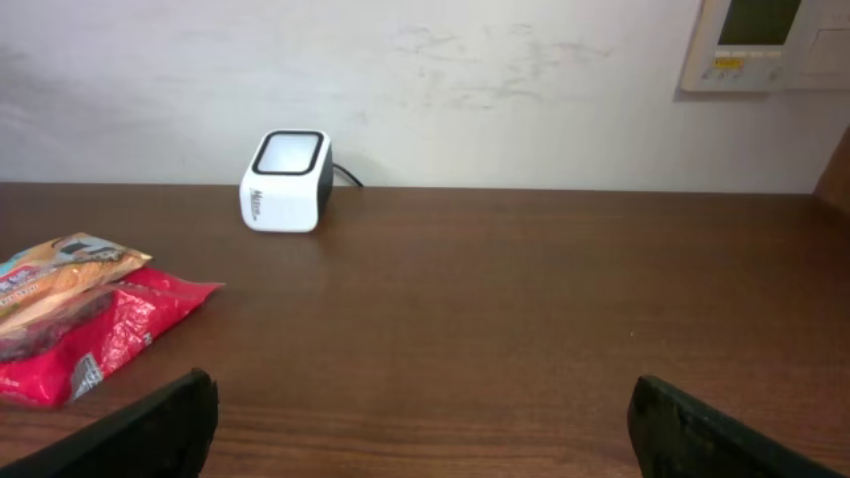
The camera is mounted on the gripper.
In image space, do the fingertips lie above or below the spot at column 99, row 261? below
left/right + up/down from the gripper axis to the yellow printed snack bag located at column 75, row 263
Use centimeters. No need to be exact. 30 left / 10 down
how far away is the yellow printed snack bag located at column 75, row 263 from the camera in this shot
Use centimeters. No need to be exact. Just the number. 37
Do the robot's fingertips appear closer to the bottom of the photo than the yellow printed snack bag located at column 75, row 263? yes
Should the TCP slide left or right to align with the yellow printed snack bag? left
